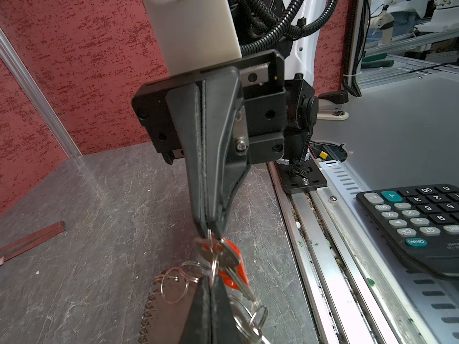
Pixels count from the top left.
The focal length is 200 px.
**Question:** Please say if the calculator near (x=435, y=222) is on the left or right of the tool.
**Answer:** Right

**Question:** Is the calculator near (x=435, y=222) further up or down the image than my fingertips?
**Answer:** Up

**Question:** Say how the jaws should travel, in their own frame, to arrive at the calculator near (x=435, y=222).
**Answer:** Right: 25.8cm; down: 5.8cm; forward: 11.3cm

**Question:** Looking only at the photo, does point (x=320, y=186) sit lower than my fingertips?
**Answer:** No

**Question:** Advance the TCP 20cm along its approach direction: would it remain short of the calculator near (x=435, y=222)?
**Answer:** No

